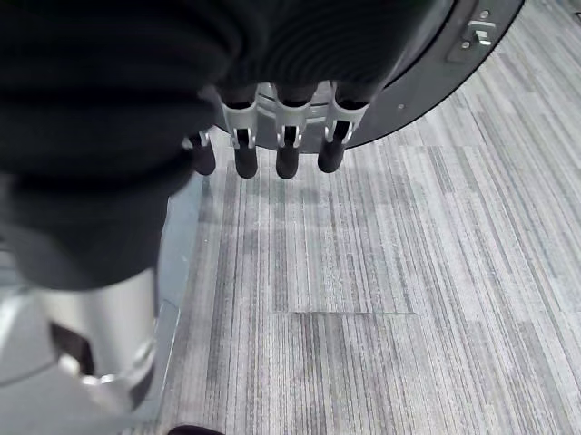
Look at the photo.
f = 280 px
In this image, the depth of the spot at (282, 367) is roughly 49 cm.
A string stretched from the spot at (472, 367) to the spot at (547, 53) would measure 121 cm.
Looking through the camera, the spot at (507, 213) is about 66 cm away.
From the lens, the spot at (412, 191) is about 68 cm away.
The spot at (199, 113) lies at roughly 7 cm from the camera.
